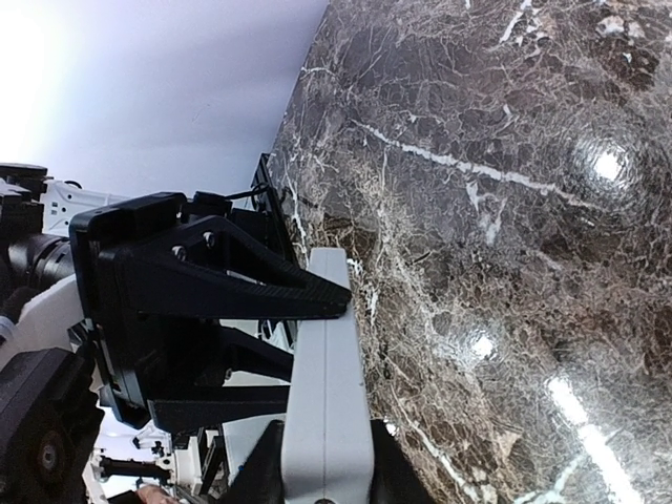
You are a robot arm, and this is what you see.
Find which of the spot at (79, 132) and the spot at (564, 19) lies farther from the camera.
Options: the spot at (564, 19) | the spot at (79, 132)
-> the spot at (79, 132)
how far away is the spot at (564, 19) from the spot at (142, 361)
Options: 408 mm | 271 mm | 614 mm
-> 271 mm
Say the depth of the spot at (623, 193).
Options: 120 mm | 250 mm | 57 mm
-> 120 mm
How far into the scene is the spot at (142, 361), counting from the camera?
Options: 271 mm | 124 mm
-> 124 mm
